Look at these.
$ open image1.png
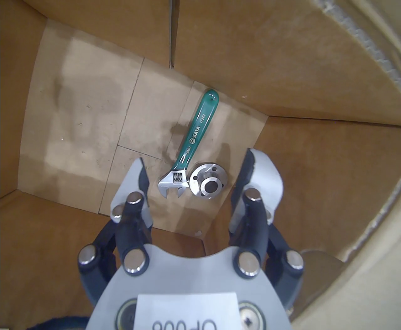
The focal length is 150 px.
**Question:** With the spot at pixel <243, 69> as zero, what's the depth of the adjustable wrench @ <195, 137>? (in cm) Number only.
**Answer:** 9

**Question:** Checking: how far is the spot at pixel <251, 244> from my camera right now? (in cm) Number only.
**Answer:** 6

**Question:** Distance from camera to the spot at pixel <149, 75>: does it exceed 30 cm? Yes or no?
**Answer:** no

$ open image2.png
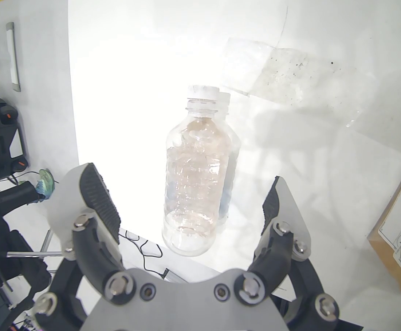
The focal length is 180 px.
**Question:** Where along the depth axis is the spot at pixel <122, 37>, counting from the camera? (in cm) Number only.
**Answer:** 20

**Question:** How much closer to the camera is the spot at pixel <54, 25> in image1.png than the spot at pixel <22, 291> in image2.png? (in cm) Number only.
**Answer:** 256

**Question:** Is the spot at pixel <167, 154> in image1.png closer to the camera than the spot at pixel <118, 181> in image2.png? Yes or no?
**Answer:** yes

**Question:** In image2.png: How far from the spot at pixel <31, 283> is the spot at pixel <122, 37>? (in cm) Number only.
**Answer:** 160

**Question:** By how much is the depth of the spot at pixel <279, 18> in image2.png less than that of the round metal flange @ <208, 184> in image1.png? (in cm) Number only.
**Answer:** 6

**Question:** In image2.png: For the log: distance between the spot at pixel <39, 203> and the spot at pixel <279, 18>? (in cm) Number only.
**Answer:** 220

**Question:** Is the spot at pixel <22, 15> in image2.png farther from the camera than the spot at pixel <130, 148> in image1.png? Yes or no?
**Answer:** yes

